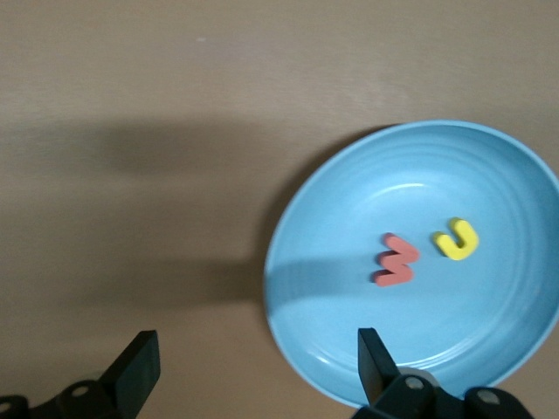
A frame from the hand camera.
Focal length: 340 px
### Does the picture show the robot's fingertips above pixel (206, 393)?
Yes.

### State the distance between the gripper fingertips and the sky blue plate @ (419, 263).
12.3 cm.

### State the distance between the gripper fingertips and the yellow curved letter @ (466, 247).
14.6 cm.

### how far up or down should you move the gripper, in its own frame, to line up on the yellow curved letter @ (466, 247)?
Up: 3.0 cm.

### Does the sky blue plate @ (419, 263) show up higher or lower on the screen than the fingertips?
Higher.

